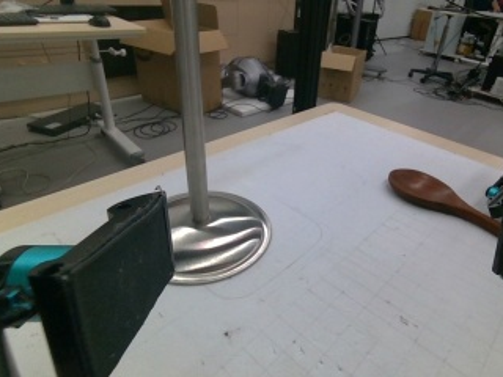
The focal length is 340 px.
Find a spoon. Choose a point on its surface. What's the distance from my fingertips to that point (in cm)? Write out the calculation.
Where the fingertips would meet: at (328, 211), depth ≈ 11.4 cm
Spoon: at (436, 195), depth ≈ 44.2 cm
Ahead = object depth − fingertip depth = 44.2 − 11.4 = 32.8 cm
Right of the fingertips ≈ 16.8 cm
Down from the fingertips ≈ 0.1 cm
Total distance = √(ahead² + right² + down²) = √(32.8² + 16.8² + 0.1²) = 36.9 cm
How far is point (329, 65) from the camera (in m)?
2.660
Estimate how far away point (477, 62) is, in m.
3.850
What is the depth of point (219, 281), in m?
0.307
